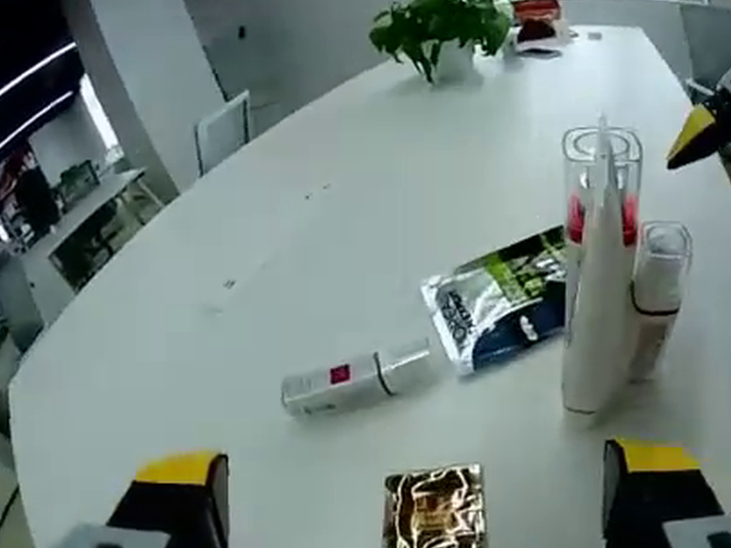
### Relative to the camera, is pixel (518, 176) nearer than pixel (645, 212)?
no

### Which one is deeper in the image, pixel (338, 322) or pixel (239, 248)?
pixel (239, 248)

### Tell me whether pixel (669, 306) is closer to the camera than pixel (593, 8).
yes

